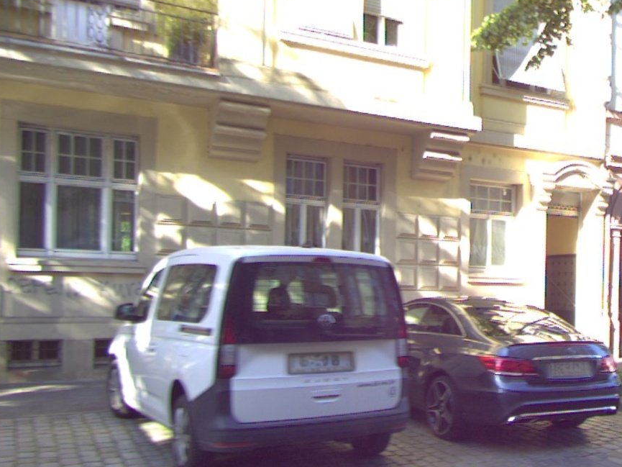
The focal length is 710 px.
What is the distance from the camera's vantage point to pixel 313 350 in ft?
18.2

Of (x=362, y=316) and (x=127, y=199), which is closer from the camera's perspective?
(x=362, y=316)

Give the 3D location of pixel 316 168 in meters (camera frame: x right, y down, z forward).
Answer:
(0.15, -1.14, 13.29)

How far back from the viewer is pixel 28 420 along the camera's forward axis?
8.20 m

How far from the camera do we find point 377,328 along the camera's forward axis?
5661mm

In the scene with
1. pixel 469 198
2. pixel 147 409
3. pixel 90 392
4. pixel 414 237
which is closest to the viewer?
pixel 147 409

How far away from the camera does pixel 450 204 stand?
13604 mm

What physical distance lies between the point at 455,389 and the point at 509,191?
8330 millimetres

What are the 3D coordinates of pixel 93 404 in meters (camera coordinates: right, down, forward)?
(-2.56, 1.99, 9.06)

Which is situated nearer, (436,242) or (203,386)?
(203,386)

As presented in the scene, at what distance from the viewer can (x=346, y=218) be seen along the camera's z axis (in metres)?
13.5

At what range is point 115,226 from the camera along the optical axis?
12.2m

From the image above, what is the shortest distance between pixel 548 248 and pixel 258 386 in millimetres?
12340

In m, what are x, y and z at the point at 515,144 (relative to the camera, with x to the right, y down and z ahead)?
(4.14, -1.75, 14.04)

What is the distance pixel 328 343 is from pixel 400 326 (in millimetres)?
700

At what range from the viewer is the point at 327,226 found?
1271 centimetres

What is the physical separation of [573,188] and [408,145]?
4277mm

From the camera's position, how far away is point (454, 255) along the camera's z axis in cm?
1353

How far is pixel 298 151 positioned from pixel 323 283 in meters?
6.94

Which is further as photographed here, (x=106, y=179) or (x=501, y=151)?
(x=501, y=151)

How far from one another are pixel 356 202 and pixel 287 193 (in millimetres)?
1295

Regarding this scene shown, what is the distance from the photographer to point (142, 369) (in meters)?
6.79

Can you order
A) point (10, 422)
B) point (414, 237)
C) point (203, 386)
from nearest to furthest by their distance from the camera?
point (203, 386) → point (10, 422) → point (414, 237)
